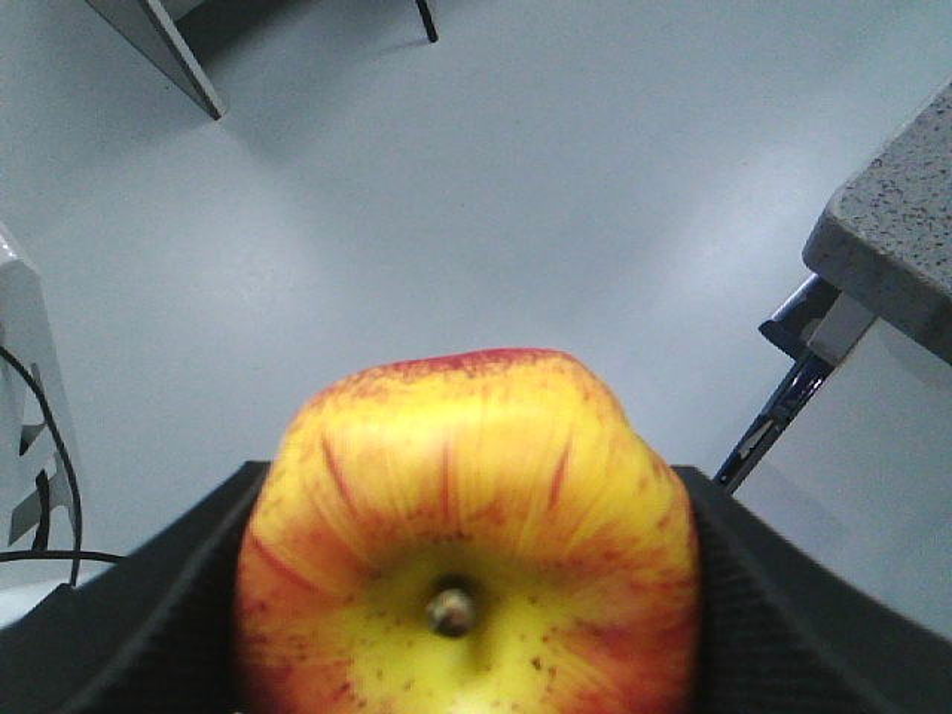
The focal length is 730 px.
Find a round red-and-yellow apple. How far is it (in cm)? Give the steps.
Position in the image: (467, 543)
Endpoints: (246, 531), (695, 531)
Apparent size = 695 − 246 = 449 px
True size ≈ 5.8 cm
Depth = focal length × true size ÷ apparent size = 730 × 5.8 ÷ 449 = 9.4 cm
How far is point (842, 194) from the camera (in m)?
0.315
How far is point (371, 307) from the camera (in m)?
1.329
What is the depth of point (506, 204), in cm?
138.7
